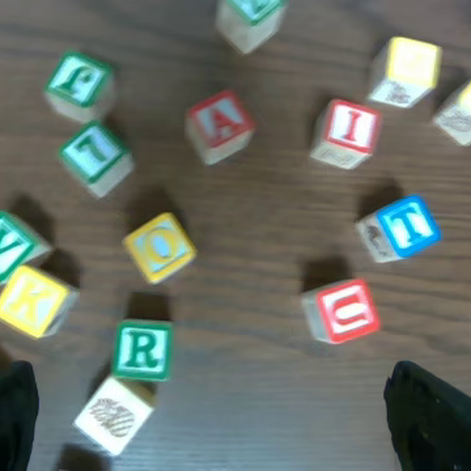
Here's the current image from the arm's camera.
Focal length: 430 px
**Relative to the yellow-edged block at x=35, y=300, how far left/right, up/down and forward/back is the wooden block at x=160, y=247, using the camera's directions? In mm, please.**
right by 66 mm / up by 28 mm / forward by 10 mm

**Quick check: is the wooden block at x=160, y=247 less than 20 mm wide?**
no

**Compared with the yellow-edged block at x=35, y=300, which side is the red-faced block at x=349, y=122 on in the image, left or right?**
right

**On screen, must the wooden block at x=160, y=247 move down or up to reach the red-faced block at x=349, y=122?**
up

